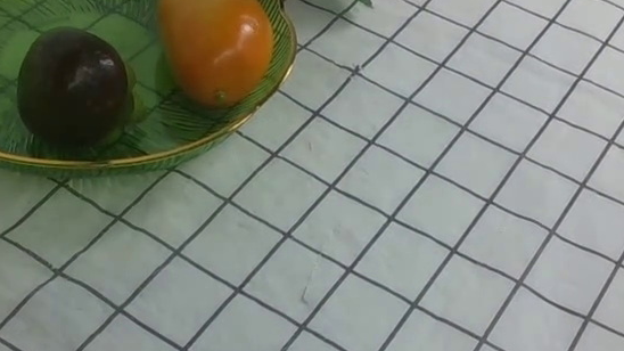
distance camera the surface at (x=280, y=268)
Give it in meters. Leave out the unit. 0.566
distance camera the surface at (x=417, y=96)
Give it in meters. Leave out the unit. 0.690
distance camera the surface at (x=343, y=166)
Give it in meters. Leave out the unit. 0.631
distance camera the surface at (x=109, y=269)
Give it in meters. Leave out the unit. 0.549
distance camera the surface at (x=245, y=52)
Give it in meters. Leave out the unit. 0.614
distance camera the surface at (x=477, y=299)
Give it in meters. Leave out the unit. 0.569
